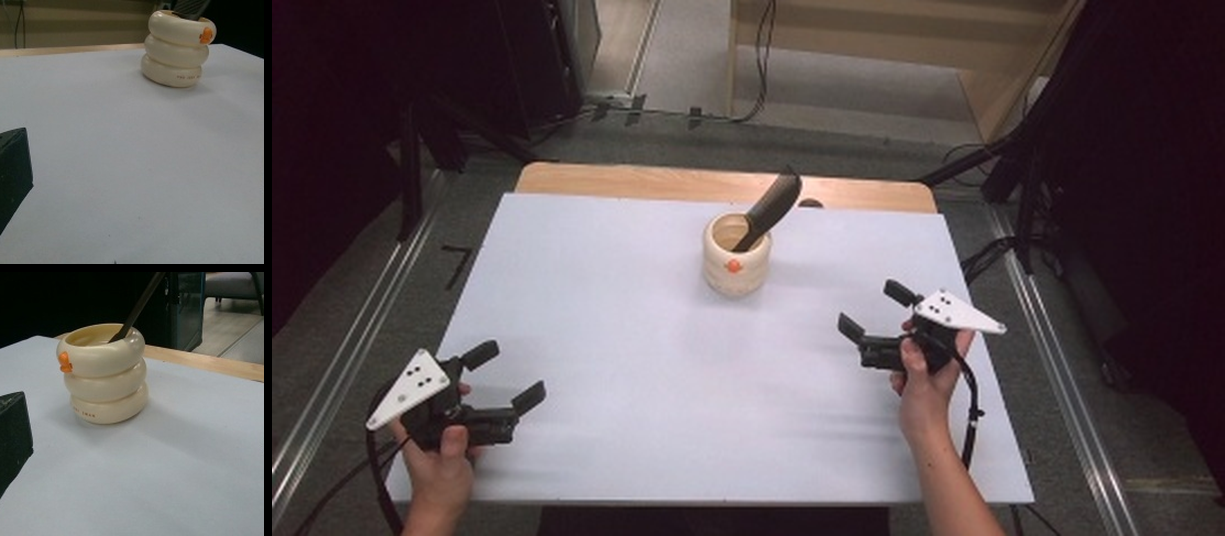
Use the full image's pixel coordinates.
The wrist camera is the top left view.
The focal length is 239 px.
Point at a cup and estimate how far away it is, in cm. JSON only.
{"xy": [176, 47], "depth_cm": 34.2}
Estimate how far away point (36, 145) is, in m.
0.215
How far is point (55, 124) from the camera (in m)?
0.246
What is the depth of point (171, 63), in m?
0.353
